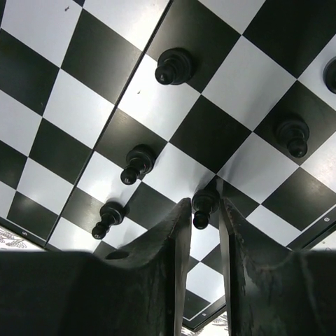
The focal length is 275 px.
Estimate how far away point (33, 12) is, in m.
0.125
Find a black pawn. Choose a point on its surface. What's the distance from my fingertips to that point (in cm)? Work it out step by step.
Where the fingertips would meet: pixel (203, 206), depth ≈ 14.9 cm
Black pawn: pixel (203, 203), depth ≈ 15.2 cm
Ahead = object depth - fingertip depth = 15.2 - 14.9 = 0.3 cm
Right of the fingertips ≈ 0.0 cm
Down from the fingertips ≈ -0.1 cm
Distance = √(ahead² + right² + down²) = √(0.3² + 0.0² + (-0.1)²) = 0.3 cm
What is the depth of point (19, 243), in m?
0.231
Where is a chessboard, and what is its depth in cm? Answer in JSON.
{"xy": [210, 133], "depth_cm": 14.1}
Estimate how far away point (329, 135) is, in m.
0.133
